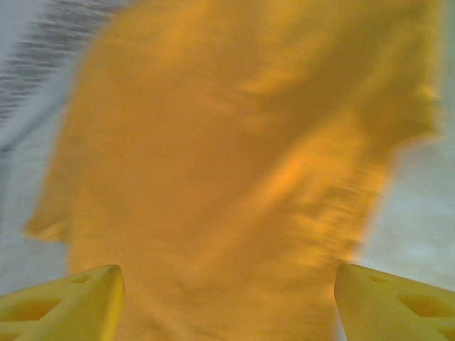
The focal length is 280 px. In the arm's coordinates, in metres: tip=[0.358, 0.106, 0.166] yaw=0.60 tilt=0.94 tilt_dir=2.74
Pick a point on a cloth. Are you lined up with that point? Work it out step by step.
Cloth: pixel (236, 128)
Where the gripper would land if it went straight down: (344, 268)
Error right in the image ≈ -0.091 m
Error up in the image ≈ 0.136 m
Image right, in the arm's axes = (cos(yaw), sin(yaw)) = (cos(0.60), sin(0.60)) = (0.825, 0.565)
Image up, in the arm's axes = (-sin(yaw), cos(yaw)) = (-0.565, 0.825)
Move = error right * image right + error up * image up = -0.091 * (0.825, 0.565) + 0.136 * (-0.565, 0.825) = (-0.152, 0.061) m
New position = tip + move = (0.358, 0.106) + (-0.152, 0.061) = (0.206, 0.167) m
Length of the move = sqrt((-0.152)^2 + 0.061^2) = 0.164 m
Lined up (within 0.02 m)? 0.164 >= 0.02, so no
